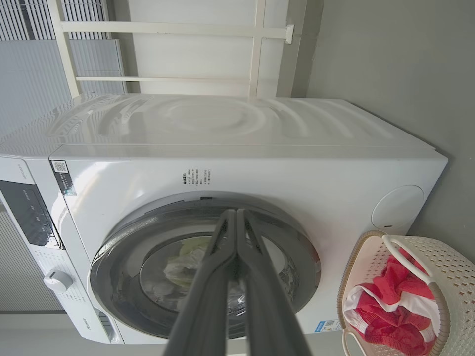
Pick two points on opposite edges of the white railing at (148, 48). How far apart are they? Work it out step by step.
Real size ≈ 74.8 cm
Endpoints: (59, 48), (261, 48)
Apparent size = 261 - 59 = 202 px
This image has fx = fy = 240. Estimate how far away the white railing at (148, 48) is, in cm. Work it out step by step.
Distance from the camera = focal length × real size / apparent size = 240 × 74.8 / 202 = 88.9 cm
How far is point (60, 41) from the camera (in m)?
0.84
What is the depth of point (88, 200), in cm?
39.6
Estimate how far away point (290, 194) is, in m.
0.41
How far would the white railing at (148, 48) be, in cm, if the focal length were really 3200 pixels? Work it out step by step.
Distance from the camera = focal length × real size / apparent size = 3200 × 74.8 / 202 = 1185.0 cm
